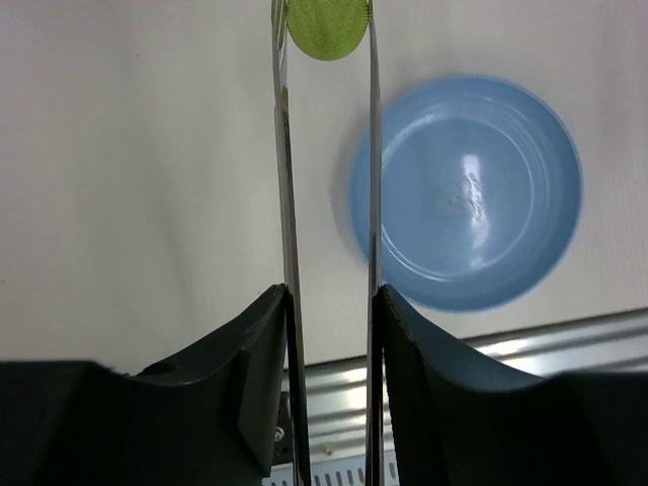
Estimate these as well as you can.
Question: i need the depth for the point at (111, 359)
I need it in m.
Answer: 0.380 m

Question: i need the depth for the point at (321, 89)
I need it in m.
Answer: 0.345 m

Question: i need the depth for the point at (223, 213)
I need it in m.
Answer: 0.361 m

